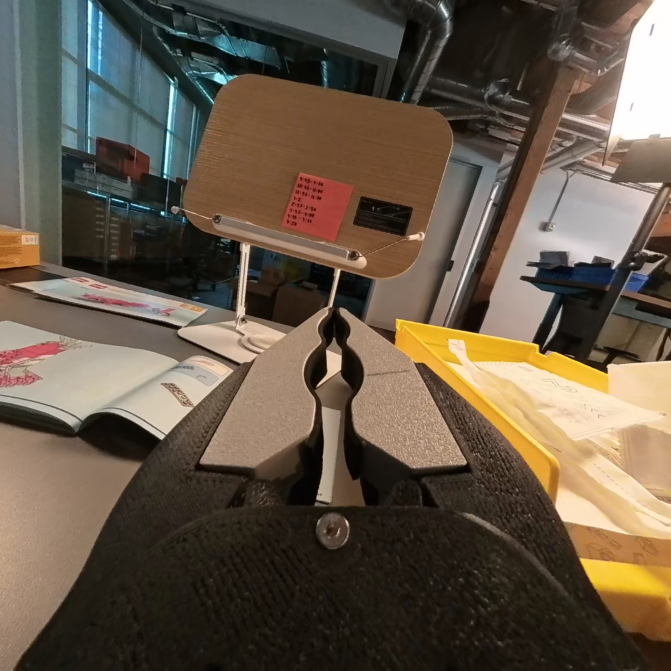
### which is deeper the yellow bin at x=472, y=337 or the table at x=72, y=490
the yellow bin

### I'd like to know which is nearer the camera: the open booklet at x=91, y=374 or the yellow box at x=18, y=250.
the open booklet

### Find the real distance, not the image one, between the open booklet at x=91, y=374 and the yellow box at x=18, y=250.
approx. 44.4 cm

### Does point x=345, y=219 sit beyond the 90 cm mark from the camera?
no

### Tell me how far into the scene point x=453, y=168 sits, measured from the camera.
approx. 363.9 cm

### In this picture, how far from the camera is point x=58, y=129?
approx. 262.8 cm

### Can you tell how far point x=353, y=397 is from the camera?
approx. 9.1 cm

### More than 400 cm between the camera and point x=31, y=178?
no

